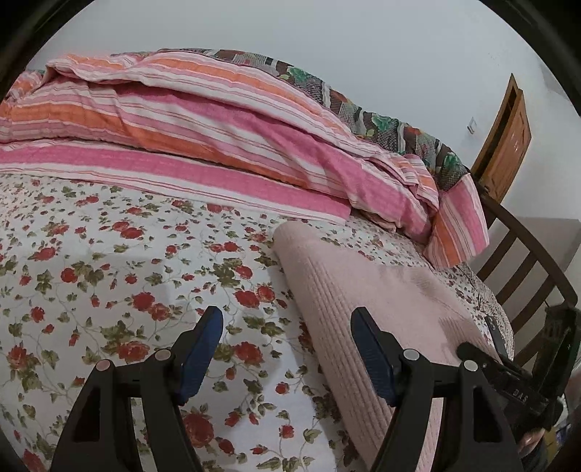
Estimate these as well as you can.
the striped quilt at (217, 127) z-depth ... 31.4 cm.
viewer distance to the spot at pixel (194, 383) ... 6.9 cm.
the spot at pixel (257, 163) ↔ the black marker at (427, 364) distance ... Not in this picture.
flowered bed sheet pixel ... (108, 272)
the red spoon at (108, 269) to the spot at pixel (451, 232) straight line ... No red spoon visible.
